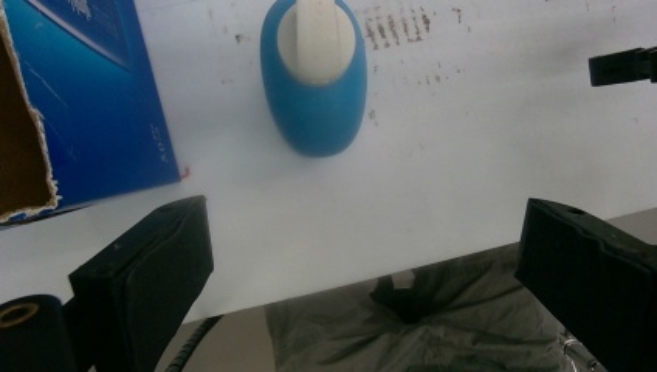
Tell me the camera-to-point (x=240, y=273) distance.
~337 mm
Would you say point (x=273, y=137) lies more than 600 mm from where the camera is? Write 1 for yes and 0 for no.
0
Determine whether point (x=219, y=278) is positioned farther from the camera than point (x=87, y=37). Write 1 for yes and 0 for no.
1
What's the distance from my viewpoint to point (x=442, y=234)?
~351 mm
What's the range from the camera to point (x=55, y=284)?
~322 mm
